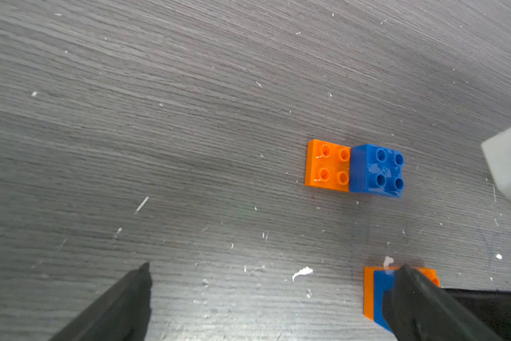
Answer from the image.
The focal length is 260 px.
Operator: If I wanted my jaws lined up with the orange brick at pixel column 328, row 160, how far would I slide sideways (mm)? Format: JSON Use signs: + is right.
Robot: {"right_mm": 47}
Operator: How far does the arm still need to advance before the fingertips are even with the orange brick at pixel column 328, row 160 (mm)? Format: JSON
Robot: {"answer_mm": 105}
